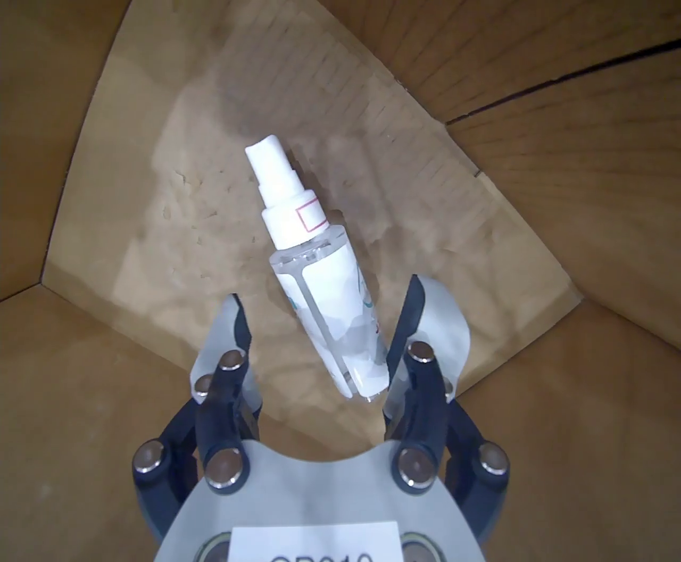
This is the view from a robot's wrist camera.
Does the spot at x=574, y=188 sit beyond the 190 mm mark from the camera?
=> No.
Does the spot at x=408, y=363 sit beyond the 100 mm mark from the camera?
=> No.
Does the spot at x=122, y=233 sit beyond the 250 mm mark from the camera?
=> No.
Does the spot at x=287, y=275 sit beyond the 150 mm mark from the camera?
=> No.
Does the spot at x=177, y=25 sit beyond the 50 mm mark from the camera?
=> Yes.
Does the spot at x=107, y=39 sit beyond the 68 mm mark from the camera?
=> Yes.
